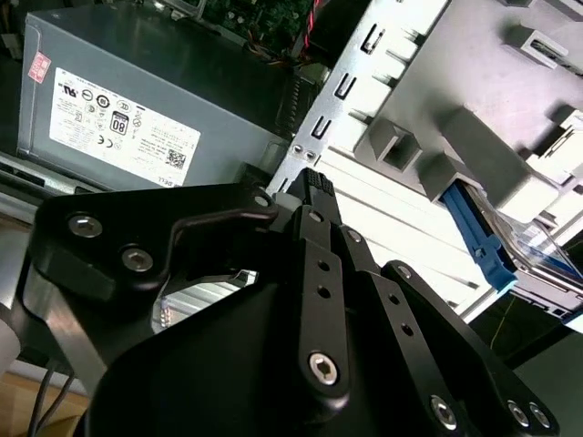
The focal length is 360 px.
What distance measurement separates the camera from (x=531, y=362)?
1.718m

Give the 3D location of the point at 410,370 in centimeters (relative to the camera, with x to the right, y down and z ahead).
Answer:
(2.4, 3.1, 7.1)

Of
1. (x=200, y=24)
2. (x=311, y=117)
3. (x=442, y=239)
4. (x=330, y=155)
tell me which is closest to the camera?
(x=311, y=117)

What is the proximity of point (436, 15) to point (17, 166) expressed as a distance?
0.319 meters

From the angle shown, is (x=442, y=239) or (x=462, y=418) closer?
(x=462, y=418)

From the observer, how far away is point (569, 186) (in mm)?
352

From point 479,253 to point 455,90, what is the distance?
0.151 meters

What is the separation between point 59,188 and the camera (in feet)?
0.682

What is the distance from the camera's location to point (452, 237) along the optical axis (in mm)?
418

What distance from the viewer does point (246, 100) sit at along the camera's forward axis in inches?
8.32

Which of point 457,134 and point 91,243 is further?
point 457,134

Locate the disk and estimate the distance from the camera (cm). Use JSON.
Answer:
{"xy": [532, 244], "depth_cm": 28.4}

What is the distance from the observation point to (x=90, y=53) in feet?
0.573

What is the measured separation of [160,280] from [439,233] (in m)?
0.398

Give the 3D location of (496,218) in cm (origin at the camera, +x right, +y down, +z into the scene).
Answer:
(16.9, 0.1, 29.3)

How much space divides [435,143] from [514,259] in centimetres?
14.6

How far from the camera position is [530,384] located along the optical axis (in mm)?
1699

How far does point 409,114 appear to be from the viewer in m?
0.335
